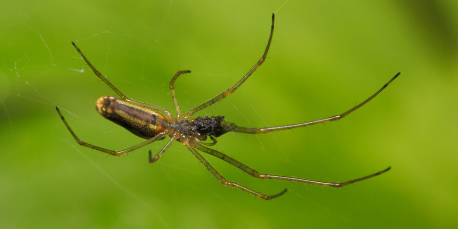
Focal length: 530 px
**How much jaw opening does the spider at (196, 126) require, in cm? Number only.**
1.3

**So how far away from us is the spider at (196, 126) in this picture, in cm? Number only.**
4.5

